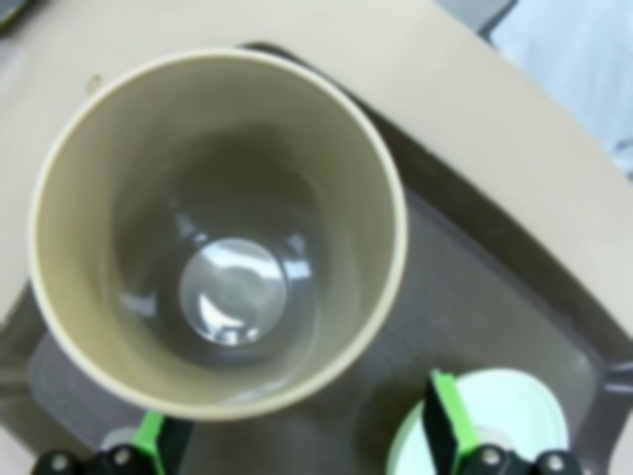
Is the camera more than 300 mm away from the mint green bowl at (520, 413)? No.
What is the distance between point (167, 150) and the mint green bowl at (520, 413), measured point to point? 217 mm.
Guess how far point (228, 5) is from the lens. 295 mm.
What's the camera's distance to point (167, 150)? 118 mm.
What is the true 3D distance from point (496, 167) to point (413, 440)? 205 mm.
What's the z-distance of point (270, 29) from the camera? 294 mm.
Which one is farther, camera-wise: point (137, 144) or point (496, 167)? Point (496, 167).
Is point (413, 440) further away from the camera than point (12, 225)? No.
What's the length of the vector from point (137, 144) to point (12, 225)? 197 mm.
